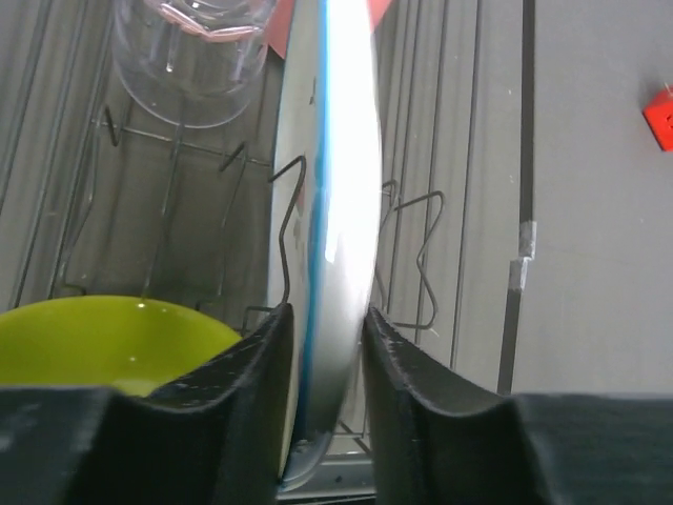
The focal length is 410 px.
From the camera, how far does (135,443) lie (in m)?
0.04

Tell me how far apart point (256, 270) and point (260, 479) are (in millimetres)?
213

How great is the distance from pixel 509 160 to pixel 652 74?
0.28 meters

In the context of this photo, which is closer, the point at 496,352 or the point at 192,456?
the point at 192,456

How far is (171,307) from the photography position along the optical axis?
0.22m

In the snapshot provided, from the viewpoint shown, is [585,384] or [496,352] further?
[585,384]

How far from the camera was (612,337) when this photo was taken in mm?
428

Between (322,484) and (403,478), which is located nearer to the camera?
(403,478)

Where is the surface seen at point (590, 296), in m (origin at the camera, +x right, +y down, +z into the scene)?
(0.261, 0.041, 0.419)

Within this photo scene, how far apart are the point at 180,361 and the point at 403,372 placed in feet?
0.56

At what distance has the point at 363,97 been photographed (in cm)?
10.3

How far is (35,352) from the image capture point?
18.8 cm

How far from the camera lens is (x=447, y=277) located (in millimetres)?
347

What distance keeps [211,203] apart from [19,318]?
0.12 m

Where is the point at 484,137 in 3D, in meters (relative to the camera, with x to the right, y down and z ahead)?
(0.136, -0.109, 0.377)

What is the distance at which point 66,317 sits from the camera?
19.5 centimetres

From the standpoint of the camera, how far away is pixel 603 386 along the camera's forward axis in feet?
1.37

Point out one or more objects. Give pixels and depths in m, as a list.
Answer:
- upright white plate [347, 211]: 0.103 m
